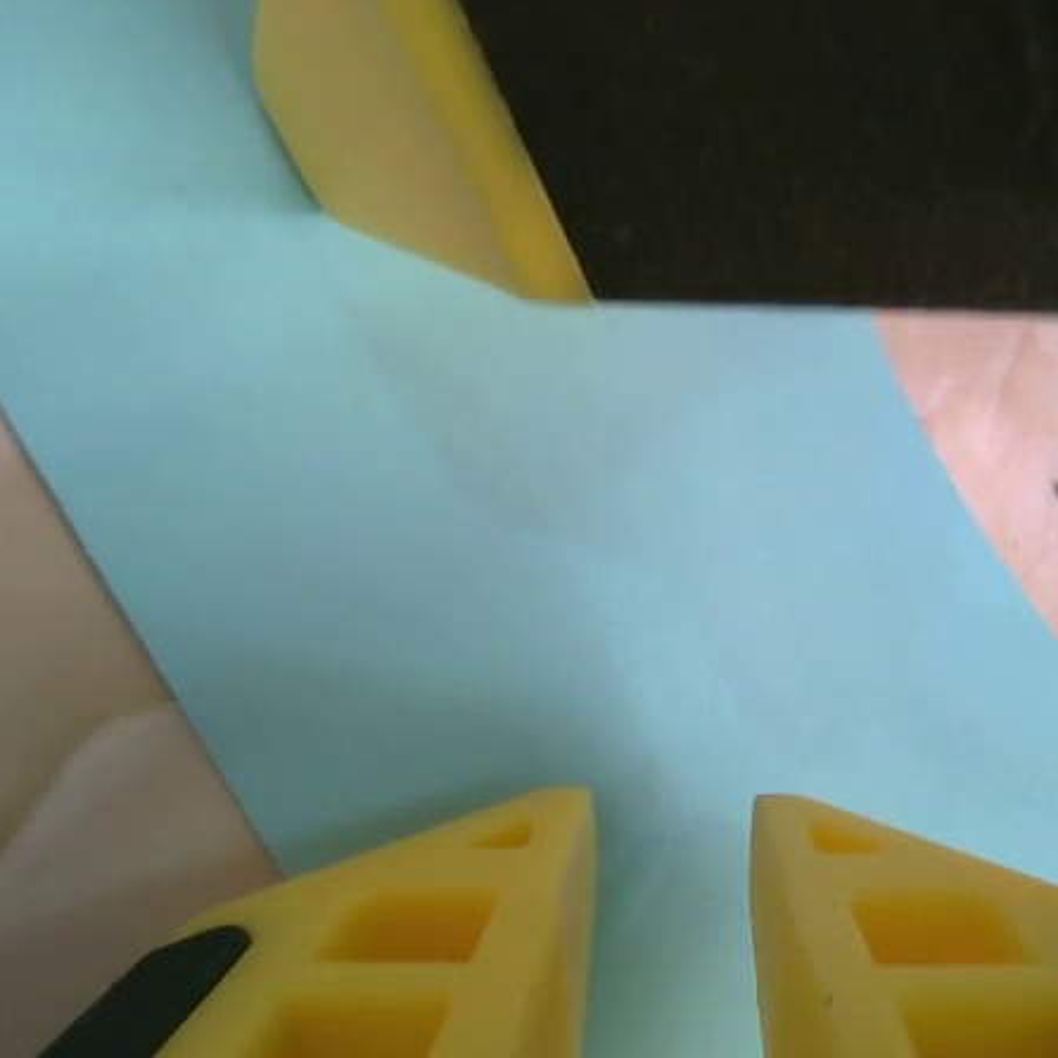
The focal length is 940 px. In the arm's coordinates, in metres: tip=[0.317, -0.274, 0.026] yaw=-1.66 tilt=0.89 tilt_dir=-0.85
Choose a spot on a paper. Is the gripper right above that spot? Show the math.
Paper: at (636, 563)
Going straight down, the gripper lands at: (607, 820)
Offset right in the image ≈ 0.004 m
Offset up in the image ≈ 0.027 m
Image right, in the arm's axes = (cos(yaw), sin(yaw)) = (cos(-1.66), sin(-1.66)) = (-0.089, -0.996)
Image up, in the arm's axes = (-sin(yaw), cos(yaw)) = (0.996, -0.089)
Move = offset right * image right + offset up * image up = 0.004 * (-0.089, -0.996) + 0.027 * (0.996, -0.089) = (0.027, -0.006) m
Goal = tip + move = (0.317, -0.274) + (0.027, -0.006) = (0.344, -0.280) m
Distance to move = sqrt(0.027^2 + (-0.006)^2) = 0.028 m
Lined up (within 0.02 m)? 0.028 >= 0.02, so no
